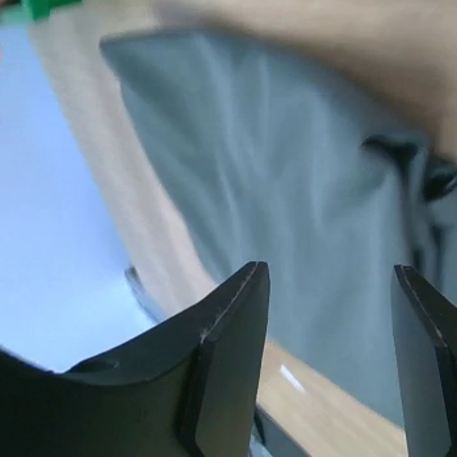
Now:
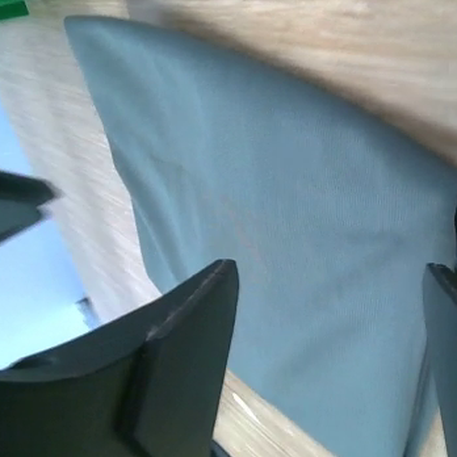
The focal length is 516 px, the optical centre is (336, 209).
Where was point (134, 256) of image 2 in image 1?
[183, 233]
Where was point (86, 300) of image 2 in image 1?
[132, 270]
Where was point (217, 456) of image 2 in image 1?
[261, 420]
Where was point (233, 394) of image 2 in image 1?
[280, 365]
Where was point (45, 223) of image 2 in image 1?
[91, 198]
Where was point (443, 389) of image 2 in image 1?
on the gripper
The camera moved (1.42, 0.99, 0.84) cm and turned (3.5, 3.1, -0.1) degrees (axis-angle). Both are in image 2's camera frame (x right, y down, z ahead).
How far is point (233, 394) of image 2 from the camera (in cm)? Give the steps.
Match in image 1: (280, 365)
Lens distortion: small
Without the rotation = (280, 365) rotated by (-3.5, -3.1, 0.1) degrees = (250, 401)
Disparity in x = 250 - 233 = 17 px
Pixels from centre = 250 - 336 = -86 px
Depth = (focal length × move right - pixels from centre × move ahead) / disparity = (516 × 1.42 - (-86) × 0.84) / 17 = (732.72 - (-72.24)) / 17 = 804.96 / 17 = 47.4 cm
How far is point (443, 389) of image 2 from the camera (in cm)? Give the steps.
Match in image 1: it moves with the camera, so can't triangulate
Depth by eye ≈ 12.2 cm
